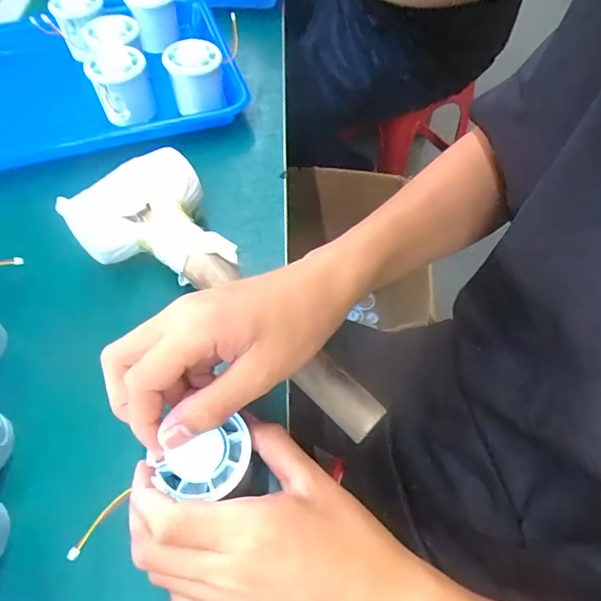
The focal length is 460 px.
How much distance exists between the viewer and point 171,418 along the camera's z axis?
9.14 inches

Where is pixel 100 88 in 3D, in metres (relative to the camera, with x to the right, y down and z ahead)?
(-0.195, -0.206, 0.444)

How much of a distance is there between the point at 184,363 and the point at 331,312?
3.34 inches

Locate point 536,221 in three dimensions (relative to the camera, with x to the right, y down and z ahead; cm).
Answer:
(14.2, -4.7, 27.5)

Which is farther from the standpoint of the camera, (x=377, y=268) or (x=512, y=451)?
(x=512, y=451)

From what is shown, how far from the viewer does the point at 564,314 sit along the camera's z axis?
0.281m

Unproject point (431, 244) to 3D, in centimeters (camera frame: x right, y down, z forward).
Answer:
(9.2, -3.9, 31.9)

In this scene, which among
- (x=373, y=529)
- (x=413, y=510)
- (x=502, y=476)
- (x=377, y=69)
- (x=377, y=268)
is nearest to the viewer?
(x=373, y=529)

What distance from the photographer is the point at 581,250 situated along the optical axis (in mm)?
257

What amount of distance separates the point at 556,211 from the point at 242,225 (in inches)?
9.76

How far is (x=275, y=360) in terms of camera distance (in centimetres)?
24.3

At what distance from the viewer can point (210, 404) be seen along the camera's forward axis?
231mm

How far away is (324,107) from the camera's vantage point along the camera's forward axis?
0.930 metres

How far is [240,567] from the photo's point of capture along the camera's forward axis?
0.715ft

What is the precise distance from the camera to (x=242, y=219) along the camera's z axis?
41.3cm

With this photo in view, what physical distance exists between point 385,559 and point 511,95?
0.938 feet

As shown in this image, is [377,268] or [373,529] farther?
[377,268]

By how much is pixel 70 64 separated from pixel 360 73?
565mm

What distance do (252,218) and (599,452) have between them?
0.312m

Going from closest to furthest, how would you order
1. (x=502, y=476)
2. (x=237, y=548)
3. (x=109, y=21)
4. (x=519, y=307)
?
(x=237, y=548) → (x=519, y=307) → (x=502, y=476) → (x=109, y=21)

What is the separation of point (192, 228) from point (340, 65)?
0.662m

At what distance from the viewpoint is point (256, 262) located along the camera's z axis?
1.268 ft

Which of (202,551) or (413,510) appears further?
(413,510)
